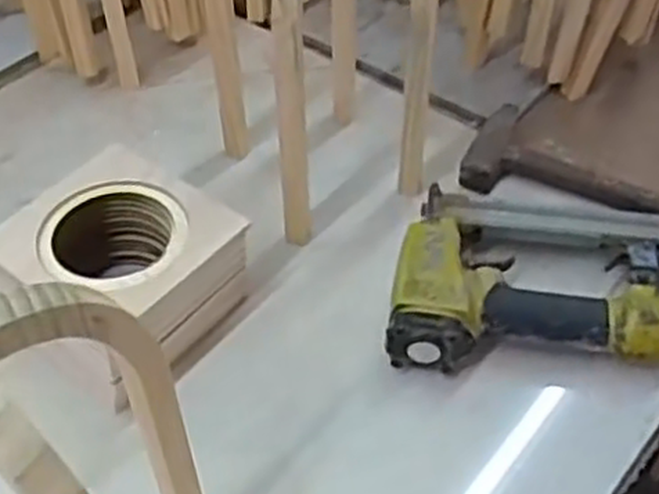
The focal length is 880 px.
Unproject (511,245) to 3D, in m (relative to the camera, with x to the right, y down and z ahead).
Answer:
(0.129, -0.001, 0.633)

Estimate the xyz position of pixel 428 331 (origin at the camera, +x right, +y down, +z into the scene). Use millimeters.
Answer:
(60, 52, 541)

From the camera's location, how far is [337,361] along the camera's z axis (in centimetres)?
56.8

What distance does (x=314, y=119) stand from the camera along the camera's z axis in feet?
2.397

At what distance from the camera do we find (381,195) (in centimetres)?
67.8

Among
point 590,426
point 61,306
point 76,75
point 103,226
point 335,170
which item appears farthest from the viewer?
point 76,75

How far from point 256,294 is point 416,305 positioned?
4.90 inches

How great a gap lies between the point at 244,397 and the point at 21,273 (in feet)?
0.522

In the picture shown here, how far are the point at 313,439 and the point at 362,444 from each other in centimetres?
3.0

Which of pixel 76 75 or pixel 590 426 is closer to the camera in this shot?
pixel 590 426

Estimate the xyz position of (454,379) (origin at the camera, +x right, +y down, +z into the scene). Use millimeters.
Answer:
(79, 84, 564)

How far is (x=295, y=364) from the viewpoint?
56.5 centimetres

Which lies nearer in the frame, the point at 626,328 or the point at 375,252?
the point at 626,328

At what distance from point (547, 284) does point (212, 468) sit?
0.849 ft

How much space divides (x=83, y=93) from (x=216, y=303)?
0.979 ft

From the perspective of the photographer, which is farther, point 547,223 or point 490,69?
point 490,69

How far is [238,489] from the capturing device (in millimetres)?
513

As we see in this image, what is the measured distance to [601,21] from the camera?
716mm

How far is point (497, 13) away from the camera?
0.721m

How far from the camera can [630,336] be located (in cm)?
54.7

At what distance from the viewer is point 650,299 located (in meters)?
0.563

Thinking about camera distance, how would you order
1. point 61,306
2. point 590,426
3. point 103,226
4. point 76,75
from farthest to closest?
point 76,75, point 103,226, point 590,426, point 61,306

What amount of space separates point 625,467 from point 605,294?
119mm
